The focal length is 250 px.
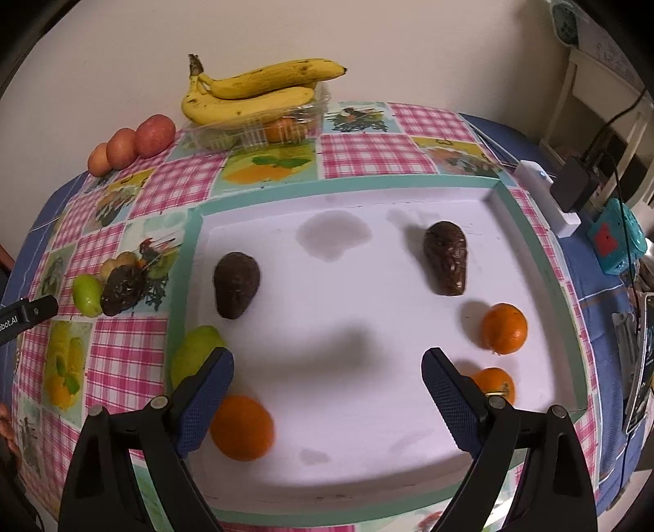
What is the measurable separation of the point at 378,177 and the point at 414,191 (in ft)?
0.129

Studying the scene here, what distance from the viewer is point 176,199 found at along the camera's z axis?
0.242 m

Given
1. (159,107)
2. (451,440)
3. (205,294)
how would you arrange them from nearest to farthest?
(451,440), (205,294), (159,107)

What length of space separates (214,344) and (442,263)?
0.160 metres

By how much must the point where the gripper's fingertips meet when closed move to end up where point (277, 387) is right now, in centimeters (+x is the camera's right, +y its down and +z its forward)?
(-3.2, 3.2, 2.0)

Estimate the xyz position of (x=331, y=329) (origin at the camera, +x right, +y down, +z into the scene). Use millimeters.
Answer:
(4, 32, 166)

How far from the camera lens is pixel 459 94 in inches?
12.87

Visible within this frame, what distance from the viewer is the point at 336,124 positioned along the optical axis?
318 millimetres

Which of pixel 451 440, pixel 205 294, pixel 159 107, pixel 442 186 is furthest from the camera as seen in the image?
pixel 159 107

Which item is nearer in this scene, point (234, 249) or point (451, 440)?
point (451, 440)

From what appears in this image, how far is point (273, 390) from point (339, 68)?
0.358 m

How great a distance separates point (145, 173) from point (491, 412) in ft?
1.504

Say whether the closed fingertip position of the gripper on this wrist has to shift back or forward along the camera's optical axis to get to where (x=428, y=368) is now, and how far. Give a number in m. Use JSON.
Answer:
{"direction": "back", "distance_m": 0.029}

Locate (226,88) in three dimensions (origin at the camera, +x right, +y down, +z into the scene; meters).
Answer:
(-0.130, -0.251, 0.236)

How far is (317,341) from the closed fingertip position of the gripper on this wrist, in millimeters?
34

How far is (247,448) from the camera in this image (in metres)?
0.107

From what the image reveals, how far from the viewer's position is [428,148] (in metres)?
0.278

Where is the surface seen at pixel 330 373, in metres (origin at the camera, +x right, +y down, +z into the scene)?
(0.003, 0.059, 0.153)

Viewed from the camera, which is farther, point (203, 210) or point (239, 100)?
point (239, 100)

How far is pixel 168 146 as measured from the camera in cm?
33.3

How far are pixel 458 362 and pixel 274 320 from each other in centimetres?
13.3

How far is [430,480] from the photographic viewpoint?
0.374 feet

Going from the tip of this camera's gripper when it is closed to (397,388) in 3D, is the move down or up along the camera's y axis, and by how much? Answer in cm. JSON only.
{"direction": "down", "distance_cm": 3.2}

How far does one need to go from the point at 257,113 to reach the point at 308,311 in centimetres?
22.9

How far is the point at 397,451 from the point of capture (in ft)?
0.415

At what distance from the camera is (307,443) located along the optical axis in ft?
0.433

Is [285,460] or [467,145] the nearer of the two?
[285,460]
